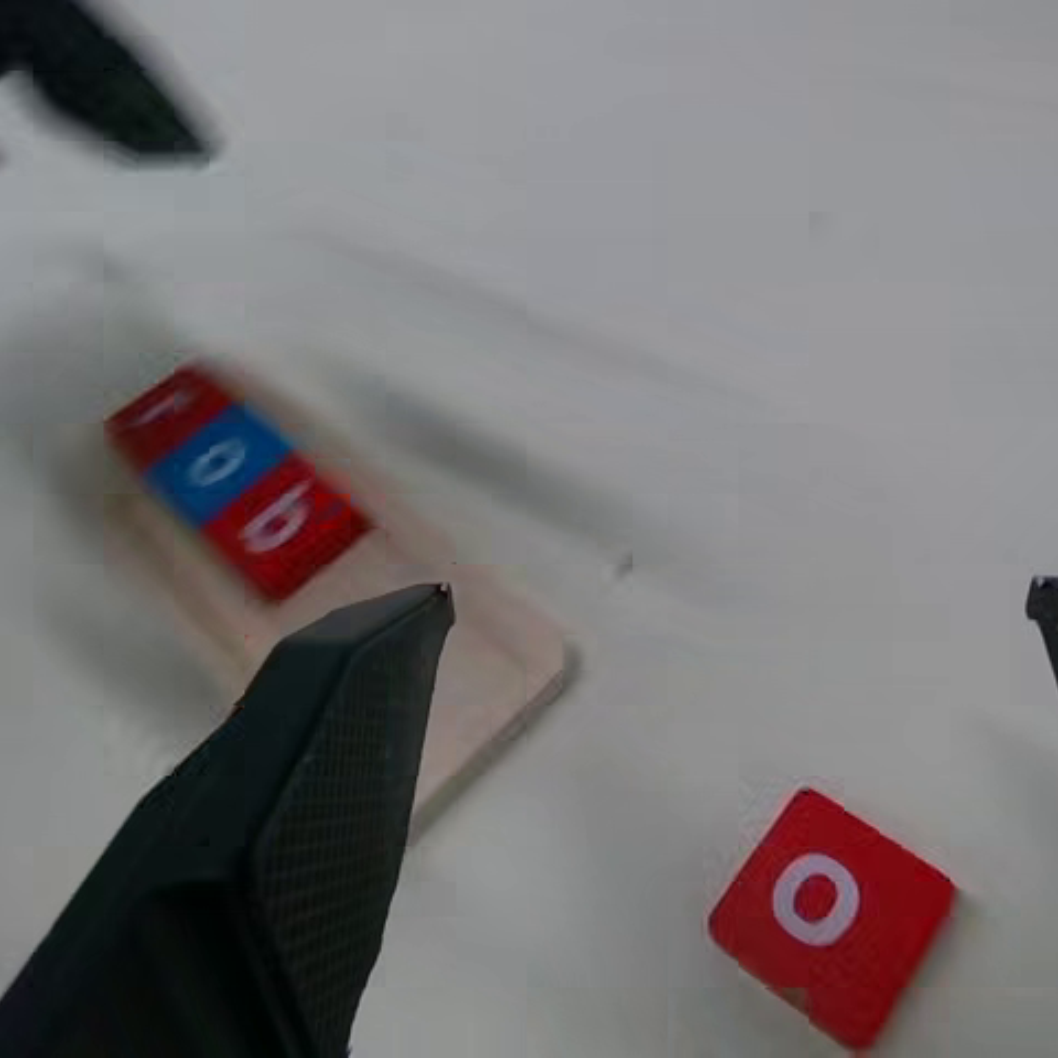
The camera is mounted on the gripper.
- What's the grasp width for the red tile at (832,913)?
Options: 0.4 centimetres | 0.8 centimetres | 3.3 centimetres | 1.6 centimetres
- 3.3 centimetres
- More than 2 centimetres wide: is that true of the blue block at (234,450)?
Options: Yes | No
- Yes
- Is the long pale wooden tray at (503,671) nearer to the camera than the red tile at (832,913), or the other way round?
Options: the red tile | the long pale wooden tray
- the red tile
